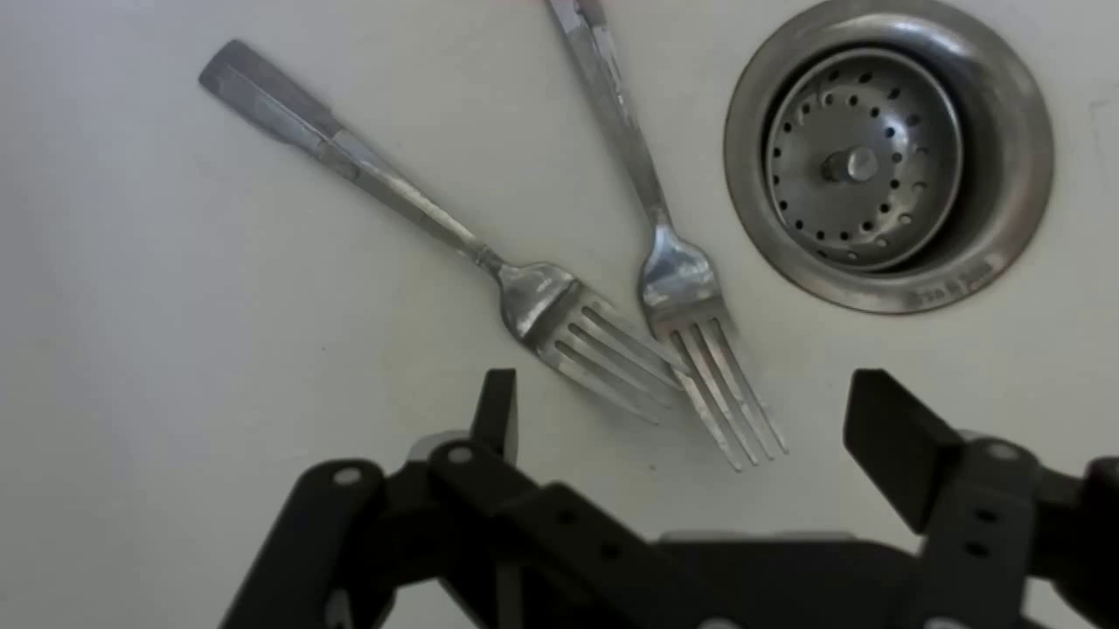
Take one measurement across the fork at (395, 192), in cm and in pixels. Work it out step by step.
Actual span: about 18.9 cm
Endpoints: (216, 54), (671, 406)
Span in the image = sqrt((671 - 216)^2 + (406 - 54)^2) = 575 px
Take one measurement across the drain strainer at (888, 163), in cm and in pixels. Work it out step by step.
Actual span: about 7.1 cm
Endpoints: (770, 132), (959, 182)
Span in the image = sqrt((959 - 770)^2 + (182 - 132)^2) = 196 px
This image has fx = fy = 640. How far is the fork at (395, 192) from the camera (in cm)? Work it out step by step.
Depth = focal length * actual span / span in the image = 640 * 18.9 / 575 = 21.0 cm
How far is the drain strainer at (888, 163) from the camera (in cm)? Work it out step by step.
Depth = focal length * actual span / span in the image = 640 * 7.1 / 196 = 23.2 cm
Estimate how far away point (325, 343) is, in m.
0.21
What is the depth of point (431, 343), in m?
0.21
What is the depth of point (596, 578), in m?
0.08
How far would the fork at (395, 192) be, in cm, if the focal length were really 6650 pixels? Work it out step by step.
Depth = focal length * actual span / span in the image = 6650 * 18.9 / 575 = 218.6 cm
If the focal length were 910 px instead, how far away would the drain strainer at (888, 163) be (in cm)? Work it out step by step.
Depth = focal length * actual span / span in the image = 910 * 7.1 / 196 = 33.0 cm
